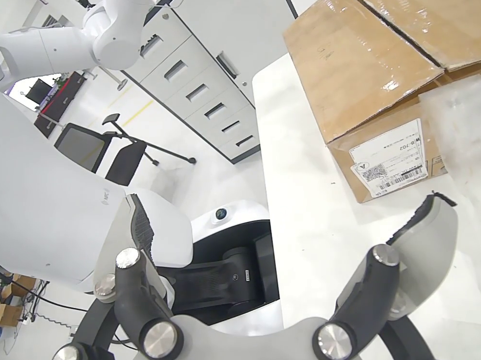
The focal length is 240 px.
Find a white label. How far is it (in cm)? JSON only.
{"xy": [390, 161], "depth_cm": 29.0}
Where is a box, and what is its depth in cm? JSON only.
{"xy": [414, 25], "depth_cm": 25.9}
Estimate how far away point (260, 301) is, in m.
0.784
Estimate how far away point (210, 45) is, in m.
0.887
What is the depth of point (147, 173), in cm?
201.4
